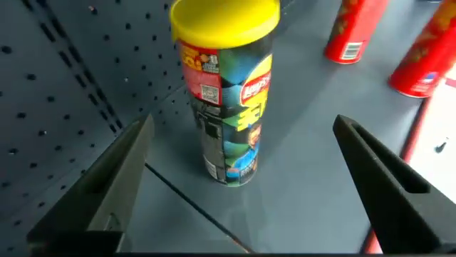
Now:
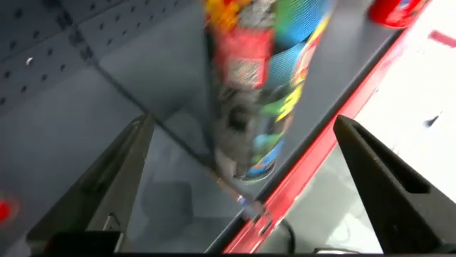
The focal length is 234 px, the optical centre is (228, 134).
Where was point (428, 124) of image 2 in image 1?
[437, 151]
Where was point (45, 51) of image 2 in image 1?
[95, 156]
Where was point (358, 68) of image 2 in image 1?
[398, 145]
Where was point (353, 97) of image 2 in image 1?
hidden
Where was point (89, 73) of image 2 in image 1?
hidden
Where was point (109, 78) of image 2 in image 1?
[154, 173]
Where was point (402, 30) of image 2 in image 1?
[426, 98]
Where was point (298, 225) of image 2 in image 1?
out of view
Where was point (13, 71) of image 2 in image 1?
[65, 181]
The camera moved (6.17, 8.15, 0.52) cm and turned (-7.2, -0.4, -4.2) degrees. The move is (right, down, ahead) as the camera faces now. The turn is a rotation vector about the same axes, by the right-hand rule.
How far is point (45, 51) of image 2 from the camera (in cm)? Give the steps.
In image 1: (95, 156)
Lens distortion: small
Without the rotation = (95, 156) rotated by (7.2, 0.4, 4.2) degrees = (97, 117)
Disparity in y = 117 - 51 = 66 px
Pixels from centre = 117 - 134 = -17 px
Depth = (focal length × move down - pixels from centre × move ahead) / disparity = (234 × 8.15 - (-17) × 0.52) / 66 = (1907.1 - (-8.84)) / 66 = 1915.94 / 66 = 29.0 cm
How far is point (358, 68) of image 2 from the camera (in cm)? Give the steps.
In image 1: (398, 145)
Lens distortion: small
Without the rotation = (398, 145) rotated by (7.2, 0.4, 4.2) degrees = (400, 128)
Disparity in y = 128 - 68 = 60 px
Pixels from centre = 128 - 134 = -6 px
Depth = (focal length × move down - pixels from centre × move ahead) / disparity = (234 × 8.15 - (-6) × 0.52) / 60 = (1907.1 - (-3.12)) / 60 = 1910.22 / 60 = 31.8 cm
